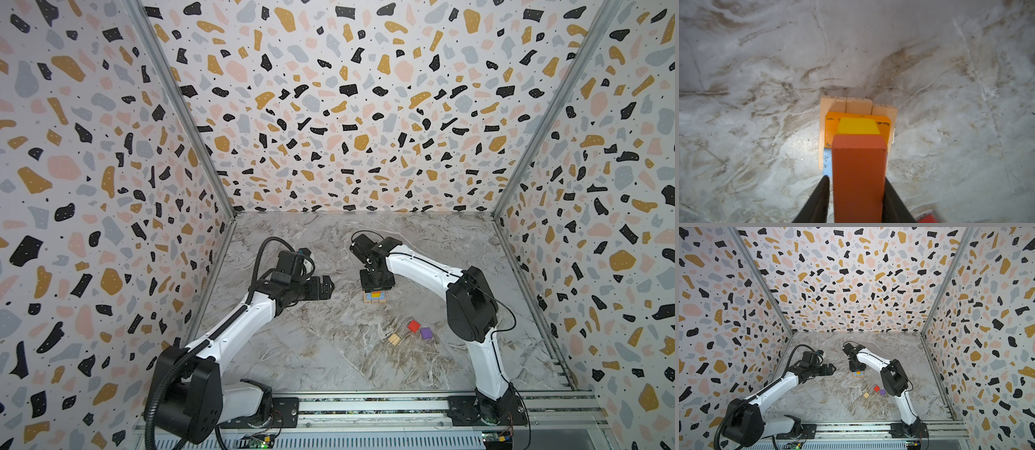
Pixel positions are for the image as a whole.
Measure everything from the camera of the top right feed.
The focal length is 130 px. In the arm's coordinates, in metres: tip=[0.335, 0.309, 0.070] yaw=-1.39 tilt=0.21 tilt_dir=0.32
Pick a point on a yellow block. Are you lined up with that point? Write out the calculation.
Yellow block: pixel (858, 126)
Spot straight below the gripper: (852, 183)
Error right in the picture ~ 0.004 m
Error up in the picture ~ 0.040 m
Picture right, in the arm's axes = (cos(yaw), sin(yaw)) = (cos(-1.39), sin(-1.39)) = (0.180, -0.984)
Picture up, in the arm's axes = (-sin(yaw), cos(yaw)) = (0.984, 0.180)
Move = error right * picture right + error up * picture up = 0.004 * (0.180, -0.984) + 0.040 * (0.984, 0.180) = (0.040, 0.003) m
Goal = tip + move = (0.335, 0.309) + (0.040, 0.003) = (0.375, 0.312) m
Distance to move = sqrt(0.040**2 + 0.003**2) = 0.040 m
Lined up (within 0.02 m)? 0.040 >= 0.02, so no
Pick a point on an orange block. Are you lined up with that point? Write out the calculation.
Orange block: pixel (831, 127)
Spot straight below the gripper: (852, 183)
Error right in the picture ~ -0.020 m
Error up in the picture ~ 0.032 m
Picture right, in the arm's axes = (cos(yaw), sin(yaw)) = (cos(-1.39), sin(-1.39)) = (0.180, -0.984)
Picture up, in the arm's axes = (-sin(yaw), cos(yaw)) = (0.984, 0.180)
Move = error right * picture right + error up * picture up = -0.020 * (0.180, -0.984) + 0.032 * (0.984, 0.180) = (0.028, 0.025) m
Goal = tip + move = (0.335, 0.309) + (0.028, 0.025) = (0.363, 0.334) m
Distance to move = sqrt(0.028**2 + 0.025**2) = 0.038 m
Lined up (within 0.02 m)? 0.038 >= 0.02, so no
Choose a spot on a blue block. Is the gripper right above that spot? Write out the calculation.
Blue block: pixel (827, 161)
Spot straight below the gripper: (852, 183)
Error right in the picture ~ -0.024 m
Error up in the picture ~ 0.000 m
Picture right, in the arm's axes = (cos(yaw), sin(yaw)) = (cos(-1.39), sin(-1.39)) = (0.180, -0.984)
Picture up, in the arm's axes = (-sin(yaw), cos(yaw)) = (0.984, 0.180)
Move = error right * picture right + error up * picture up = -0.024 * (0.180, -0.984) + 0.000 * (0.984, 0.180) = (-0.004, 0.024) m
Goal = tip + move = (0.335, 0.309) + (-0.004, 0.024) = (0.331, 0.333) m
Distance to move = sqrt((-0.004)**2 + 0.024**2) = 0.024 m
Lined up (within 0.02 m)? 0.024 >= 0.02, so no
